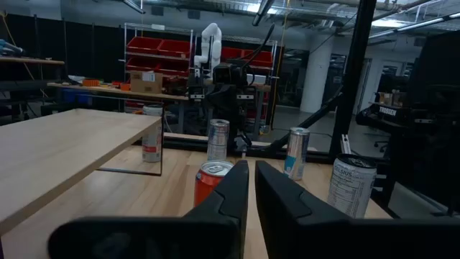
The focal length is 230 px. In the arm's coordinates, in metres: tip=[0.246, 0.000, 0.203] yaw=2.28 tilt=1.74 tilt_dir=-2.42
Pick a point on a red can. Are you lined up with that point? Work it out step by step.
Red can: pixel (214, 169)
Spot straight below the gripper: below the image
Offset right in the image ≈ -0.028 m
Offset up in the image ≈ 0.224 m
Image right, in the arm's axes = (cos(yaw), sin(yaw)) = (cos(2.28), sin(2.28)) = (-0.651, 0.759)
Image up, in the arm's axes = (-sin(yaw), cos(yaw)) = (-0.759, -0.651)
Move = offset right × image right + offset up × image up = -0.028 × (-0.651, 0.759) + 0.224 × (-0.759, -0.651) = (-0.152, -0.167) m
Goal = tip + move = (0.246, 0.000) + (-0.152, -0.167) = (0.094, -0.167) m
Distance to move = √((-0.152)² + (-0.167)²) = 0.226 m
Lined up (within 0.02 m)? 0.226 ≥ 0.02, so no
